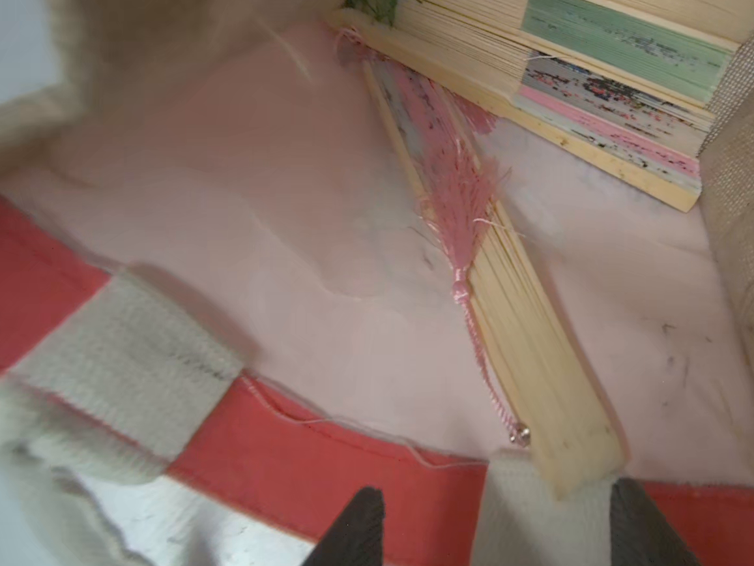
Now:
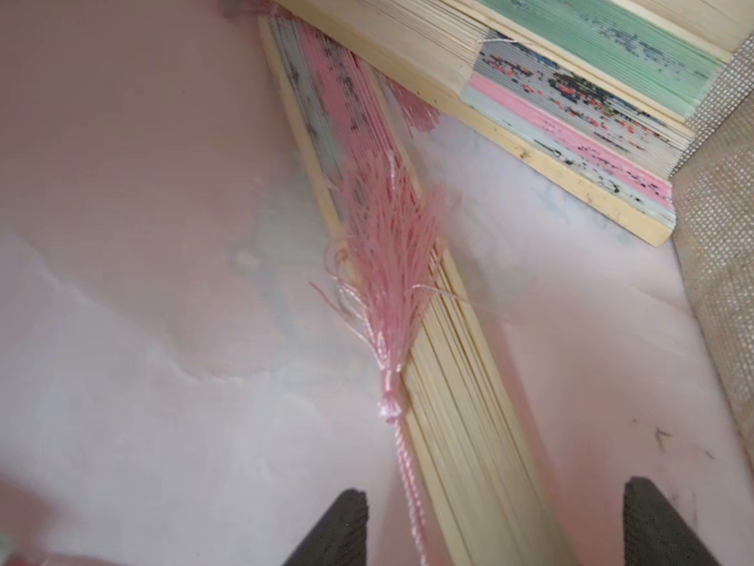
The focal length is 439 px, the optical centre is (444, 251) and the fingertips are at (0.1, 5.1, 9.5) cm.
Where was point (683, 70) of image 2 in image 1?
[697, 62]
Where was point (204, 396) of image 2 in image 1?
[338, 305]
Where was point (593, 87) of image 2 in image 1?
[621, 85]
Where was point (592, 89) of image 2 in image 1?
[620, 88]
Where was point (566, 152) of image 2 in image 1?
[599, 138]
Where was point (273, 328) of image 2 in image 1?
[378, 270]
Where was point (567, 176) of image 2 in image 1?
[601, 156]
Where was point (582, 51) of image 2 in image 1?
[609, 57]
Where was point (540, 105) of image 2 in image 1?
[577, 105]
